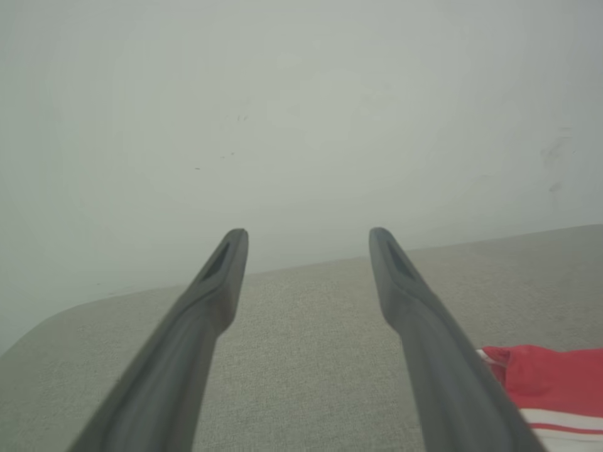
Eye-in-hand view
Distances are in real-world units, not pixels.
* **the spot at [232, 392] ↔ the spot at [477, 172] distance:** 27.4 inches.
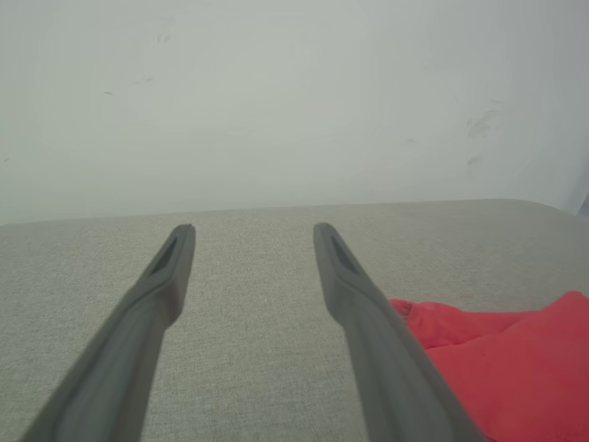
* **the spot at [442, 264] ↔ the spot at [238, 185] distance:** 17.2 inches.
